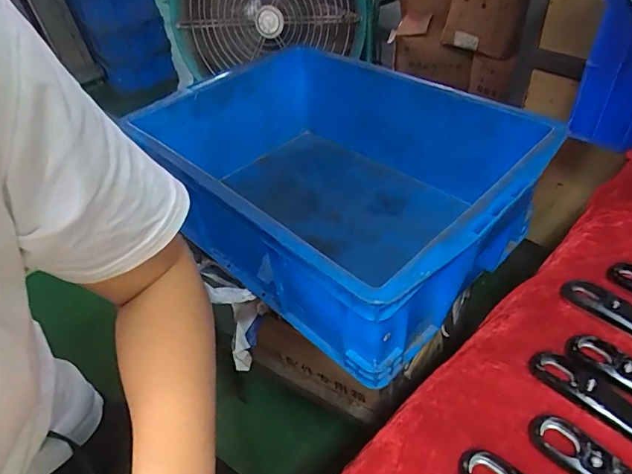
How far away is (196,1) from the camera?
44.12 inches

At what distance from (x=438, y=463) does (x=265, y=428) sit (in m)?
0.778

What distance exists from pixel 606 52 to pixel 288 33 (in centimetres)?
74.5

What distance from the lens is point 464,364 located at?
37.7cm

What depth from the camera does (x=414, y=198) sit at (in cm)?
71.7

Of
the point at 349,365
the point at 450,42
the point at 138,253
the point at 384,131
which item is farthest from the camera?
the point at 450,42

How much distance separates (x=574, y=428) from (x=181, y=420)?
0.281 m

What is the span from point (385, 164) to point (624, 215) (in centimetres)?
37.5

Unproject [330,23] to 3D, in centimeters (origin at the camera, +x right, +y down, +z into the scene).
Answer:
(3.7, -51.6, 108.0)

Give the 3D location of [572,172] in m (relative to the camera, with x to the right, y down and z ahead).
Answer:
(0.592, -0.149, 1.016)

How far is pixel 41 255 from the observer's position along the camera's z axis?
0.830ft

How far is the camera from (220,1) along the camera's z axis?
1.112m

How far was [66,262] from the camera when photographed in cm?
26.9

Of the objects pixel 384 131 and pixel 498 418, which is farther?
pixel 384 131

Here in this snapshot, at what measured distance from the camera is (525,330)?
1.274 ft

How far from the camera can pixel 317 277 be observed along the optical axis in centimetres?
41.8

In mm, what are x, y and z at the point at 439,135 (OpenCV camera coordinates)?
(185, -152, 662)

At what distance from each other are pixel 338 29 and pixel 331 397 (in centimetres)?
84.5

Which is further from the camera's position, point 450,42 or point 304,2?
point 450,42

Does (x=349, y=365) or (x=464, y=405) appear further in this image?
(x=349, y=365)

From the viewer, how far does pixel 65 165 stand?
0.227m

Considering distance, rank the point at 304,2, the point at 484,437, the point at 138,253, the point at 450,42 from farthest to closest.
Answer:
1. the point at 450,42
2. the point at 304,2
3. the point at 484,437
4. the point at 138,253

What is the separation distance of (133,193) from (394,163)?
555 millimetres
